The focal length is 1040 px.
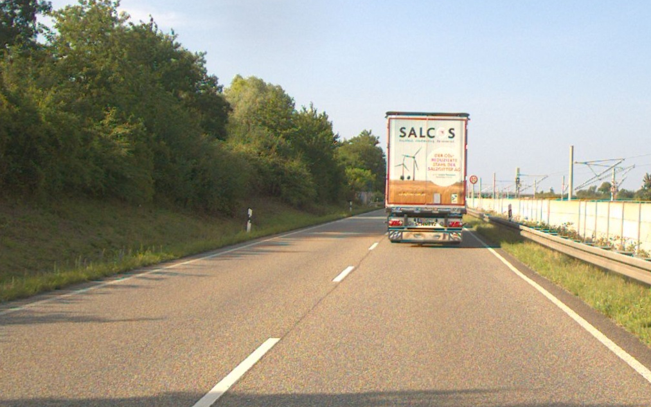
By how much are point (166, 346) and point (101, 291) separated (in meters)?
6.26

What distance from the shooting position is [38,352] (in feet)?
35.0

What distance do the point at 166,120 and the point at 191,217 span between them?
5.83 metres

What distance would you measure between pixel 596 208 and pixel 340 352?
210ft

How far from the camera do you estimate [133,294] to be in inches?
658

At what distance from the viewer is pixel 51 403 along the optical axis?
808 cm

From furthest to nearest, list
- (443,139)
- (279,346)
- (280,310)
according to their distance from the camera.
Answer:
1. (443,139)
2. (280,310)
3. (279,346)

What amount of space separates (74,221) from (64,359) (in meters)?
20.4

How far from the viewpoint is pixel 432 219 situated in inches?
1380

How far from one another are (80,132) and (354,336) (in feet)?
87.5

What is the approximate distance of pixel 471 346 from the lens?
10925mm

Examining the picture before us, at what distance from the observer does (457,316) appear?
13.7 meters

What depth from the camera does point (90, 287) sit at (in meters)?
17.5

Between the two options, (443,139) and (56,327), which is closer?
(56,327)

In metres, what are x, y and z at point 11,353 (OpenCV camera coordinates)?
(-3.05, 1.40, 10.57)

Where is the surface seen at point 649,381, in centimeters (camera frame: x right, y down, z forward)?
(282, 149, 884)

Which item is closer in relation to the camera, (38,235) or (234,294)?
(234,294)

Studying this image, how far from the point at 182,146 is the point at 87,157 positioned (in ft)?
31.5

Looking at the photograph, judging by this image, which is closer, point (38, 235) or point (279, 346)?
point (279, 346)

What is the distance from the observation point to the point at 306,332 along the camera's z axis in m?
12.2

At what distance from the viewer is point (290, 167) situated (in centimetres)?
7735

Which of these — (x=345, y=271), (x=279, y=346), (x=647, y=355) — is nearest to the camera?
(x=647, y=355)

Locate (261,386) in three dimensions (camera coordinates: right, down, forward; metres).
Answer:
(-0.53, 1.45, 8.76)
